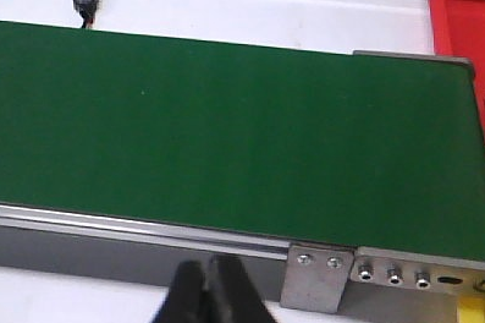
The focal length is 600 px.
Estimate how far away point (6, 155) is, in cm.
34.7
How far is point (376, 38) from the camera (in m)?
0.518
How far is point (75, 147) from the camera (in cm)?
35.1
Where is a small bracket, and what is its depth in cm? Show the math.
Pixel: (315, 271)
Edge pixels: (285, 273), (345, 282)
Size in pixels = √((345 - 285)² + (282 - 273)²) = 61 px
True size ≈ 3.3 cm
Depth = focal length × true size / size in pixels = 600 × 3.3 / 61 = 32.5 cm
